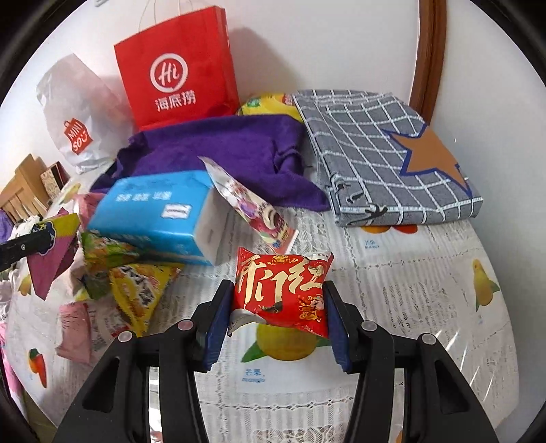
camera depth of the fruit-print tablecloth near 427,290 (centimetres)	17.0
nearer to lens (the red snack packet near 282,290 / point 414,248)	red snack packet near 282,290
depth reading for point 290,252 (centimetres)	20.6
estimated 3D distance, point 163,251 to the fruit-print tablecloth near 427,290 (centimetres)	26.4
measured depth of point 163,251 (centimetres)	17.9
point 131,122 camera distance (centimetres)	35.8
point 187,352 z-depth (centimetres)	6.1
